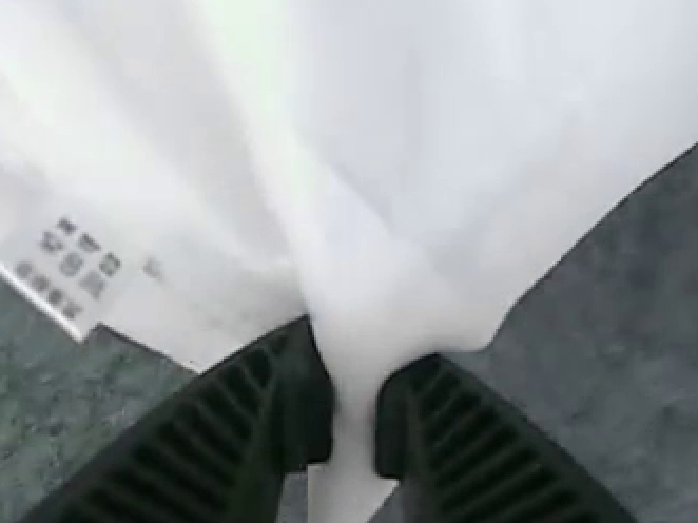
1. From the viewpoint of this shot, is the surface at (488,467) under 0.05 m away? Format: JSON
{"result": false}
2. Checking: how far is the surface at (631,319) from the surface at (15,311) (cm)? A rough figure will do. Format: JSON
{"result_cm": 12}
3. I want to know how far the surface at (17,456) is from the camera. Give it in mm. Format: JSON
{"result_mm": 185}
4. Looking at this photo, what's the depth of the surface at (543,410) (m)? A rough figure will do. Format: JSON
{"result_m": 0.20}
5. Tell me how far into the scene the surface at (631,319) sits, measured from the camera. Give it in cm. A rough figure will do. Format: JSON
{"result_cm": 19}
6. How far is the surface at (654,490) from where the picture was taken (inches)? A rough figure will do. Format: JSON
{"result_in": 8}
